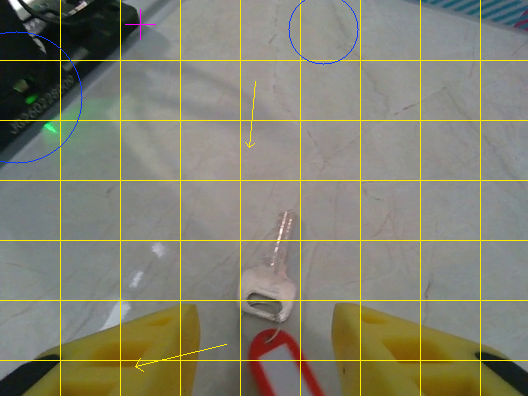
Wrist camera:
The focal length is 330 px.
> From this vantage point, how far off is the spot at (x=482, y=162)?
Approx. 0.182 meters
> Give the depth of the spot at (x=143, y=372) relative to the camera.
Approx. 0.058 meters
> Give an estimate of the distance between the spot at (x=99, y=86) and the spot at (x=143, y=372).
Approx. 0.187 meters
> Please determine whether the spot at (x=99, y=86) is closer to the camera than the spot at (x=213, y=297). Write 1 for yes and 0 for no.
0
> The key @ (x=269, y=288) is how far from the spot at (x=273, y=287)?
Approx. 0.002 meters
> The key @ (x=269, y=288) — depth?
Approx. 0.138 meters
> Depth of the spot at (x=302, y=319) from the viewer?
Approx. 0.134 meters
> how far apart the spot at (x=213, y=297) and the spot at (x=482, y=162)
Approx. 0.164 meters
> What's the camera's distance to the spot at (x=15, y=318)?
Approx. 0.128 meters
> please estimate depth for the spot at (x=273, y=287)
Approx. 0.138 meters
